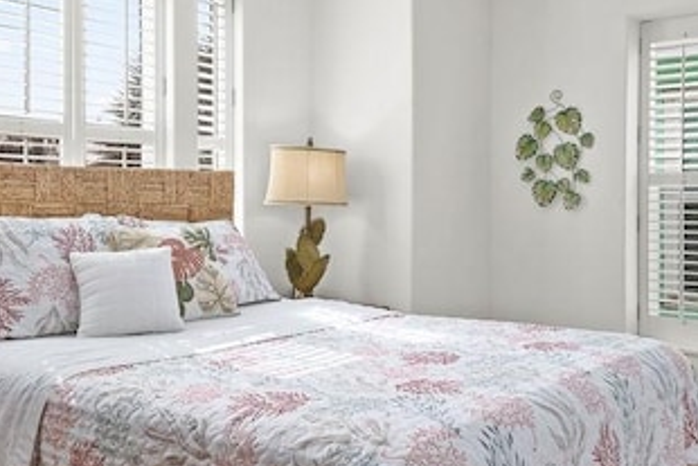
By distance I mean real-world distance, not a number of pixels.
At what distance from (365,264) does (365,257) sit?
0.04 m

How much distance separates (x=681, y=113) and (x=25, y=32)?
3304mm

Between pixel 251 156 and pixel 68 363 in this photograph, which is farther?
pixel 251 156

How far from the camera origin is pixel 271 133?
4.35 m

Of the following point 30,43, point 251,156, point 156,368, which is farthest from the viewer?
point 251,156

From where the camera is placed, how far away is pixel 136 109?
146 inches

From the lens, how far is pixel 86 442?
77.3 inches

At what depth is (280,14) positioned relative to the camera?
440 centimetres

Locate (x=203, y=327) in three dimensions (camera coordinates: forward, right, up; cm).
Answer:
(290, -54, -35)

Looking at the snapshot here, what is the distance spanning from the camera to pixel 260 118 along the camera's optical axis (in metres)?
4.28

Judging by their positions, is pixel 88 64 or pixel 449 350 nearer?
pixel 449 350

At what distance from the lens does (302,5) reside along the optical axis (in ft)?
14.9

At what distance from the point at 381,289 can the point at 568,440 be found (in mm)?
2468

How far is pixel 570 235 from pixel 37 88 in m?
2.92

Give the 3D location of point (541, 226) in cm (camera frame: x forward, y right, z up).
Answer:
(456, 113, 5)

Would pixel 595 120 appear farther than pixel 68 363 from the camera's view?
Yes

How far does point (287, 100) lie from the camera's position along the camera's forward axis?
14.6 ft

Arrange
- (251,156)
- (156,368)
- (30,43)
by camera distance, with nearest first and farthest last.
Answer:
(156,368) < (30,43) < (251,156)

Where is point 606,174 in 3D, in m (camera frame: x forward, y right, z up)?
(4.29, 1.43, 0.33)

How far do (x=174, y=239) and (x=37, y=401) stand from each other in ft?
3.61

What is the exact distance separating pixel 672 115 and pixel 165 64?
2708mm

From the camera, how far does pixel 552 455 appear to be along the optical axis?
1817mm

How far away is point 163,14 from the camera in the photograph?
381 centimetres
